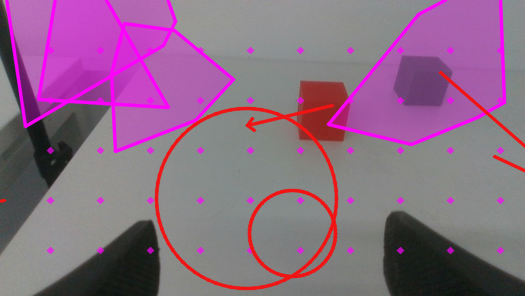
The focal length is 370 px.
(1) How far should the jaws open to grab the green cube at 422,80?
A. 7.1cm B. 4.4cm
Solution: A. 7.1cm
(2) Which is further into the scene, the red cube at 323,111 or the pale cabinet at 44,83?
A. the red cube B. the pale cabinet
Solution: B. the pale cabinet
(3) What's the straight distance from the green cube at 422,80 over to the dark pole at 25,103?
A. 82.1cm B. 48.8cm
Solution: B. 48.8cm
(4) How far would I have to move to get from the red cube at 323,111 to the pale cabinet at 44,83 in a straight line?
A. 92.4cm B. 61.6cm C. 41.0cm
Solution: C. 41.0cm
